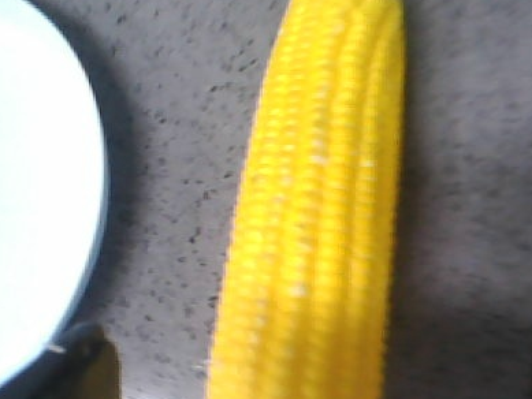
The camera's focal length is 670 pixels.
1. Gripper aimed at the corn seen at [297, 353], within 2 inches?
yes
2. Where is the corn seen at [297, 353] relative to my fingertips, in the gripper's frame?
0.3 inches left, 1.2 inches down, 1.9 inches forward
